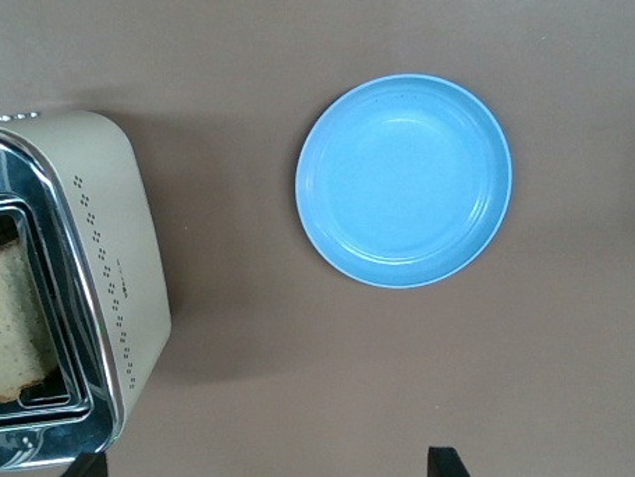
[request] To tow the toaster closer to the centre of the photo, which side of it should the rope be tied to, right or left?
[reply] right
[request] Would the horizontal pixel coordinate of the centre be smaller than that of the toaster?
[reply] no
